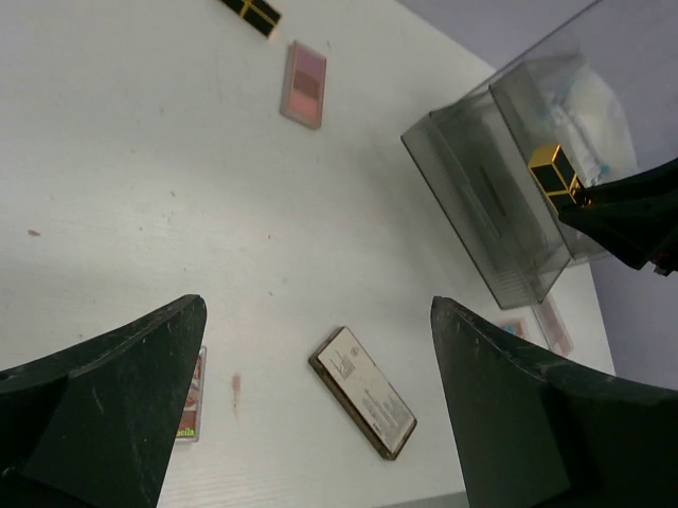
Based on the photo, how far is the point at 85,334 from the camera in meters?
0.292

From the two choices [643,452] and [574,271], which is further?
[574,271]

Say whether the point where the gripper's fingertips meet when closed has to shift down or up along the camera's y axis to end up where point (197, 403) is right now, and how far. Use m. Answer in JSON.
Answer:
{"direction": "down", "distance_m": 0.095}

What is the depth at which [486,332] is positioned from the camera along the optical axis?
10.4 cm

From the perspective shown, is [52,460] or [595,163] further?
[595,163]

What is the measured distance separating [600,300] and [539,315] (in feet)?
0.900

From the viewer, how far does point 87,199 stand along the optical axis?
0.318 m

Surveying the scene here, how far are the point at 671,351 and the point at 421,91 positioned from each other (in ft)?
2.024

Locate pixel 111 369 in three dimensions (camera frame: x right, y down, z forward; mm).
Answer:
(-47, 24, 89)

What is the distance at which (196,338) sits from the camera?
14.3 centimetres

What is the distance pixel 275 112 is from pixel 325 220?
130 millimetres

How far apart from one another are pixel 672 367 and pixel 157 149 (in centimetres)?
85.9

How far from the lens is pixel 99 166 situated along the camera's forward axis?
1.082ft

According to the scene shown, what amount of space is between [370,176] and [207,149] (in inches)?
7.91

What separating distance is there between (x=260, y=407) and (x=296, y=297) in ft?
0.343

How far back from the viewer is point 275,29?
1.595ft

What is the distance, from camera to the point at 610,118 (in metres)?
0.527

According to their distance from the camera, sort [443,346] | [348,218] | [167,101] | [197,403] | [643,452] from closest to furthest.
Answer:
1. [643,452]
2. [443,346]
3. [197,403]
4. [167,101]
5. [348,218]

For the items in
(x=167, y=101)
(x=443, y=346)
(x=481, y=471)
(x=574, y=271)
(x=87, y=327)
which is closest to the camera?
(x=481, y=471)

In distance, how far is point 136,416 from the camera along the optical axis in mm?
100

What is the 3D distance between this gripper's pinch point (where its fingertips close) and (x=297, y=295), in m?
0.252

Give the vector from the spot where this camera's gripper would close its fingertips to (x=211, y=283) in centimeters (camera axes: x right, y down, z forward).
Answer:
(-9.7, 0.5, 20.5)

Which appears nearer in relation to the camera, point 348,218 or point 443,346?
point 443,346

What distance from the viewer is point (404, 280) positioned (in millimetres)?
486

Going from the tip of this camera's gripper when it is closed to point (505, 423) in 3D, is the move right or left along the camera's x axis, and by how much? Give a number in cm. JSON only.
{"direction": "right", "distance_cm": 4.2}

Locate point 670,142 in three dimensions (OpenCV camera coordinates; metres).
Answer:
(0.436, -0.149, 0.529)

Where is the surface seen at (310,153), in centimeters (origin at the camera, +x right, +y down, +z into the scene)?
(-2.2, -11.6, 46.2)
